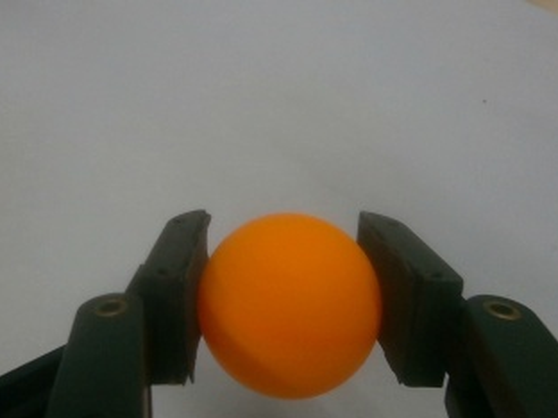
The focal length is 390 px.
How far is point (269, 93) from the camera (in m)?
0.224
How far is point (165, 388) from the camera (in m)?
0.142
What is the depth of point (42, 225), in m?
0.178
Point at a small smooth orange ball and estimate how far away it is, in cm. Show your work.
Location: (290, 299)
Edge pixels: (289, 215), (289, 397)
Apparent size = 397 − 215 = 182 px
Physical size ≈ 3.5 cm
Depth = focal length × physical size ÷ apparent size = 390 × 3.5 ÷ 182 = 7.5 cm
